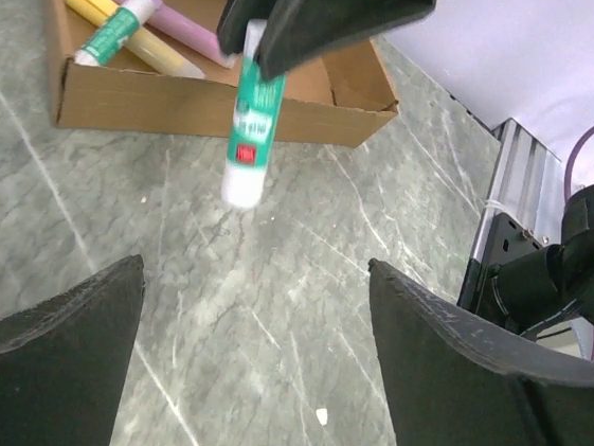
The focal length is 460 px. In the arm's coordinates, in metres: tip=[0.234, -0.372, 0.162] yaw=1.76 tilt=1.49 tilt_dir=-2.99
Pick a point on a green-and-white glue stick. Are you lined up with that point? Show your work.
Green-and-white glue stick: at (251, 131)
Spot straight below the gripper: (150, 371)
Gap right in the picture ≈ -0.003 m
Gap up in the picture ≈ 0.066 m
Picture right, in the arm's axes = (cos(yaw), sin(yaw)) = (cos(1.76), sin(1.76)) = (-0.188, 0.982)
Picture up, in the arm's axes = (-sin(yaw), cos(yaw)) = (-0.982, -0.188)
Move = gap right × picture right + gap up × picture up = -0.003 × (-0.188, 0.982) + 0.066 × (-0.982, -0.188) = (-0.064, -0.015) m
New position = tip + move = (0.234, -0.372) + (-0.064, -0.015) = (0.170, -0.387) m
Length of the move = √((-0.064)² + (-0.015)²) = 0.066 m
Lined up (within 0.02 m)? 0.066 ≥ 0.02, so no
